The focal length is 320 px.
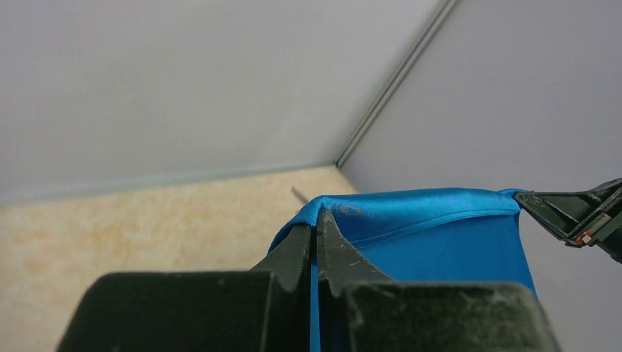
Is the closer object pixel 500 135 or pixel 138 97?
pixel 138 97

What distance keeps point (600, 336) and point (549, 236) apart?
0.23m

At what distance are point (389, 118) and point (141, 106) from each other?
68.4 centimetres

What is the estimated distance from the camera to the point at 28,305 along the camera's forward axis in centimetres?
41.9

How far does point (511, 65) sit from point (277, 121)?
1.875 ft

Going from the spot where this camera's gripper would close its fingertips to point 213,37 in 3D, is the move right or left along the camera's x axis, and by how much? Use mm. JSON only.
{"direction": "left", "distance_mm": 172}

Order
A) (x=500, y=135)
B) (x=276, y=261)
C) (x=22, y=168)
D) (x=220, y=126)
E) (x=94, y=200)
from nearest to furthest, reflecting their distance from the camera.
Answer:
(x=276, y=261) → (x=22, y=168) → (x=94, y=200) → (x=220, y=126) → (x=500, y=135)

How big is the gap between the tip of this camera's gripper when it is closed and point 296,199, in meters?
0.69

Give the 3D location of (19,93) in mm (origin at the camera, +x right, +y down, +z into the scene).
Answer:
(-397, -111, 420)

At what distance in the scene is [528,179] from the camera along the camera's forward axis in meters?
0.75

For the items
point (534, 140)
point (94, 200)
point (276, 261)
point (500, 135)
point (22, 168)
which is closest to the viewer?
point (276, 261)

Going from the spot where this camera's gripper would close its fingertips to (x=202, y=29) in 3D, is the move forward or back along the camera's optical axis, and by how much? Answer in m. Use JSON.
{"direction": "forward", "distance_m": 0.357}

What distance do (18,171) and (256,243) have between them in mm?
414

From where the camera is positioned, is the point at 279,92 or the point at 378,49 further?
the point at 378,49

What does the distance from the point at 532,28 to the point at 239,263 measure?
817mm

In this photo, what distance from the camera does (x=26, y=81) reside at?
41.6cm

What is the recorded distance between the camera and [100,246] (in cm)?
51.6

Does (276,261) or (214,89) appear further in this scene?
(214,89)

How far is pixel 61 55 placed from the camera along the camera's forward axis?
1.369 ft

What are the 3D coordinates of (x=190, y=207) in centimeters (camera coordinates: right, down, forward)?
(-26.3, 6.7, 66.0)

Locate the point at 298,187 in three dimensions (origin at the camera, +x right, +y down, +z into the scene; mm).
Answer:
(-50, 31, 885)

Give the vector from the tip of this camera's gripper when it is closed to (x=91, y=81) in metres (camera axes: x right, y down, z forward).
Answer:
(-0.331, -0.159, 0.312)

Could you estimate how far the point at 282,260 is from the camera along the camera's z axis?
3.40 inches

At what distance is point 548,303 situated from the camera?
0.75 m

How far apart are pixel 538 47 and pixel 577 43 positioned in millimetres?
69

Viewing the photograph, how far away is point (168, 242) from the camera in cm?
57.9

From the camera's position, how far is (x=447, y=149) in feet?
2.83
